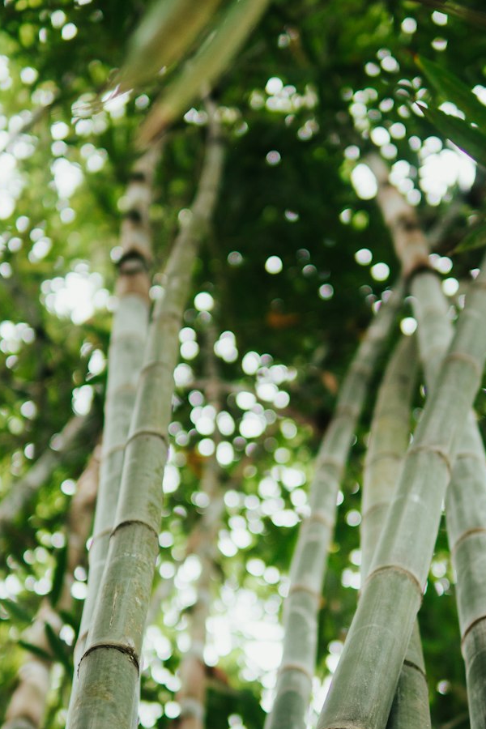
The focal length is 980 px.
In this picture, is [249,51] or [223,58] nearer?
[223,58]

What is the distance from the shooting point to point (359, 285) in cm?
402

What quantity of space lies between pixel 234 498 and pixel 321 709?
3.16m

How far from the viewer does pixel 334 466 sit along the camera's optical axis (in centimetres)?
254

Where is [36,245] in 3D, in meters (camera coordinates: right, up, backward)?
(-0.96, 0.55, -4.64)

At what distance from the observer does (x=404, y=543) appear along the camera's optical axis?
1451 millimetres

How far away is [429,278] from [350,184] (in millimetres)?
1845

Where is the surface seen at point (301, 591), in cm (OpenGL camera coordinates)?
(13, -51, -215)

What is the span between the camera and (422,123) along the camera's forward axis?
10.6 feet

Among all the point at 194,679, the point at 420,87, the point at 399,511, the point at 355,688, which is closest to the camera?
the point at 355,688

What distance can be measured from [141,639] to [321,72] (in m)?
2.70

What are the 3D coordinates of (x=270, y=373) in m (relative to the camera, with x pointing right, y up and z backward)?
(0.11, -0.04, -3.98)

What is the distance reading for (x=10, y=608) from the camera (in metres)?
2.64

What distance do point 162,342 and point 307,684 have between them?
2.44 feet

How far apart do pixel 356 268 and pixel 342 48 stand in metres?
0.84

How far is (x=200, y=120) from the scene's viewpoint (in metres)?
4.25

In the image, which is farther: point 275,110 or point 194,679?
point 275,110

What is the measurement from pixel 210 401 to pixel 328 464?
1290 millimetres

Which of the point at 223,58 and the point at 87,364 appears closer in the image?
the point at 223,58

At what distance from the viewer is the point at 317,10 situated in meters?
3.36

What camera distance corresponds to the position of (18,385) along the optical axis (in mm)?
3614

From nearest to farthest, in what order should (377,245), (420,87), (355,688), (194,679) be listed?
(355,688)
(194,679)
(420,87)
(377,245)

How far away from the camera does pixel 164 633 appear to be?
4.16 m
